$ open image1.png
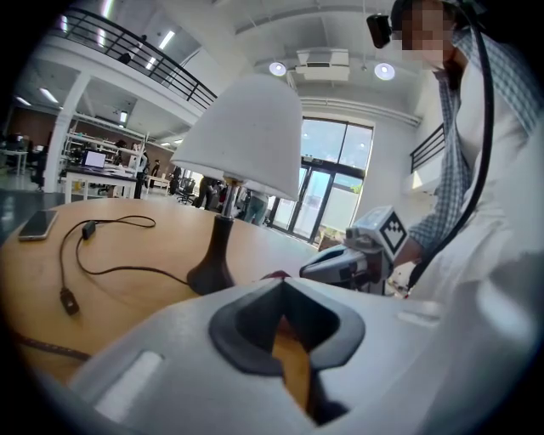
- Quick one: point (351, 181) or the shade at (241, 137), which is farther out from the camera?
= point (351, 181)
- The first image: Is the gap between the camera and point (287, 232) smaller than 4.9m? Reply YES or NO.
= YES
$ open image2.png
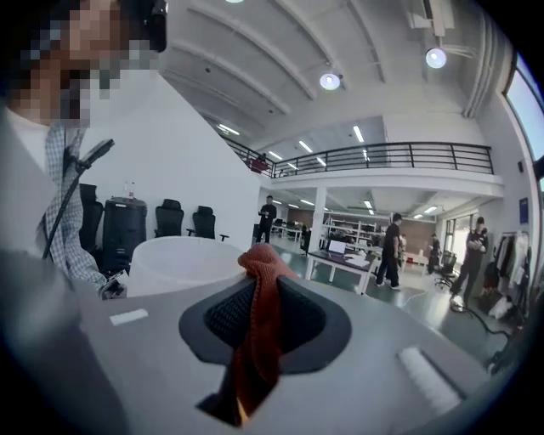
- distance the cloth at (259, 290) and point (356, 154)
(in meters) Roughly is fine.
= 4.5
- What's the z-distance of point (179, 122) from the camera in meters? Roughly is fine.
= 1.7
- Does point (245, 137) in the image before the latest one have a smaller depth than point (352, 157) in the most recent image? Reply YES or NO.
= YES
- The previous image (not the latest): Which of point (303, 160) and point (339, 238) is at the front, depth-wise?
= point (339, 238)
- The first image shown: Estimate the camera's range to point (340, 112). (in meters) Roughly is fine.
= 3.0
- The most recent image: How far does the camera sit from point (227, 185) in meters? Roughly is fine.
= 2.7
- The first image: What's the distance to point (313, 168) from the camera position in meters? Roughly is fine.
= 3.6
